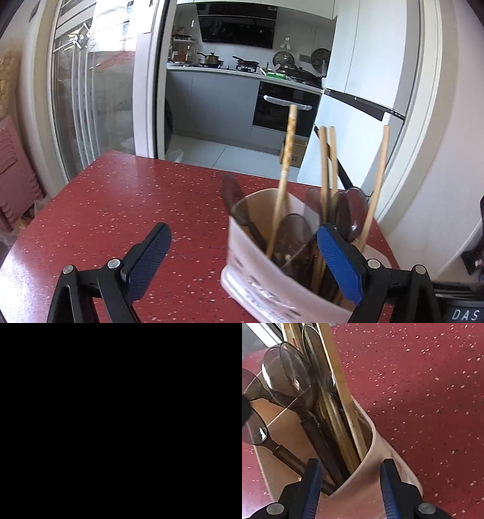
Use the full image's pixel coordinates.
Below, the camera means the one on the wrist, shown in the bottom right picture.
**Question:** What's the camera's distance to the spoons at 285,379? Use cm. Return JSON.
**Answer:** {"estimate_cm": 15.1}

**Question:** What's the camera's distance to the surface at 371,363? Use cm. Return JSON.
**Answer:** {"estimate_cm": 34.1}

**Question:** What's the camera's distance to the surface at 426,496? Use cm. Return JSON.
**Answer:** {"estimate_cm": 20.9}

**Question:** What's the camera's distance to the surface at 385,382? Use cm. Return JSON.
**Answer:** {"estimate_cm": 30.9}

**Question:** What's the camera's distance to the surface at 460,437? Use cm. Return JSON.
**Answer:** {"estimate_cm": 22.4}

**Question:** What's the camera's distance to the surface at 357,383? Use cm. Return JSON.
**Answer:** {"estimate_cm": 33.2}

